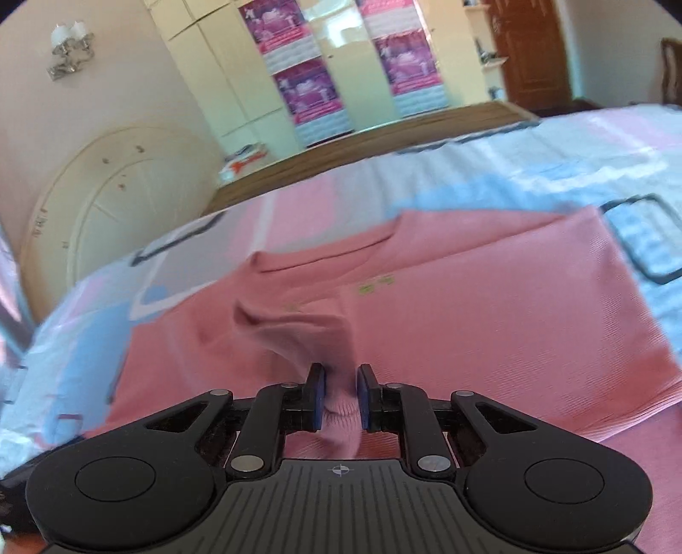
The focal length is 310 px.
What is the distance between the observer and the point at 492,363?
169 mm

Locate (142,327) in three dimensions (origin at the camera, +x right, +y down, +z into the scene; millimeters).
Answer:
(-260, 43, 360)

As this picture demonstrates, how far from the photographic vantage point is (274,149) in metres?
2.24

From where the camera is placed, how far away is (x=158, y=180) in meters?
1.42

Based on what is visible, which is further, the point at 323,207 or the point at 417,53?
the point at 417,53

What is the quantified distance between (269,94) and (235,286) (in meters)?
2.20

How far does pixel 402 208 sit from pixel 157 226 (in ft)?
4.72

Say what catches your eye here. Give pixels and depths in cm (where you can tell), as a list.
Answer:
- brown door [533,51]
- wall lamp [70,47]
- cream arched headboard [111,205]: 108.4 cm
- cream wardrobe [341,64]: 180.0 cm

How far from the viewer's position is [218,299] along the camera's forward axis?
0.34m

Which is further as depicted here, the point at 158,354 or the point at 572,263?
the point at 158,354

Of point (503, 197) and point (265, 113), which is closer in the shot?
point (503, 197)

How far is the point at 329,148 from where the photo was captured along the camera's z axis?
1740 mm

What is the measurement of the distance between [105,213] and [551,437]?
1486 millimetres

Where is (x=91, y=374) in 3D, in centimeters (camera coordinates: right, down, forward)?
(-36.5, 11.7, 35.0)

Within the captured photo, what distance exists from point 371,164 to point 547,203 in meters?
0.26

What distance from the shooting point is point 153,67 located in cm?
142.7

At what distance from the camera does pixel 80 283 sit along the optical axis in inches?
24.97

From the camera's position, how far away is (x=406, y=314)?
22.0 centimetres
